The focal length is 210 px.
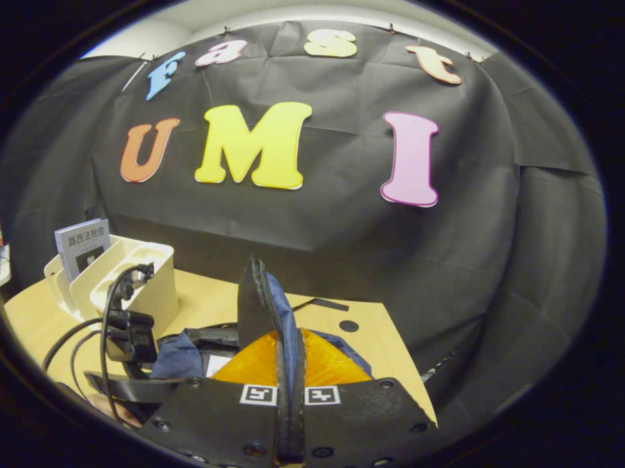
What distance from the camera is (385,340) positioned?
1.552 feet

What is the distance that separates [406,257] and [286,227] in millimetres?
358

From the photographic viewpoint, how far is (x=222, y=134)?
0.56 meters

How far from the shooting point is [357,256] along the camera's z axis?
594mm

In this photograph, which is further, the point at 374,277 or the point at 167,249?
the point at 374,277

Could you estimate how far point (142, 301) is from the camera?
0.27 m

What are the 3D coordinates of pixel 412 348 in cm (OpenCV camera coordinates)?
(38.2, 45.4, 61.2)

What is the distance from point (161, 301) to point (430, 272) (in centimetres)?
70.7

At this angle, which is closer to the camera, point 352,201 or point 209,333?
point 209,333

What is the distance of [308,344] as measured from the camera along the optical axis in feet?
0.36

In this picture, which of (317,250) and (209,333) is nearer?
(209,333)

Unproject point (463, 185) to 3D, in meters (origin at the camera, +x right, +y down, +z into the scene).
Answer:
(0.445, -0.172, 0.497)

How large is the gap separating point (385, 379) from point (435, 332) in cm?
73.4

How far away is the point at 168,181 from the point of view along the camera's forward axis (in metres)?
0.59

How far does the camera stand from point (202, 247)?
2.059 feet

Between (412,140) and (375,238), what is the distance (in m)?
0.34

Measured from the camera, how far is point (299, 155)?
55.4cm

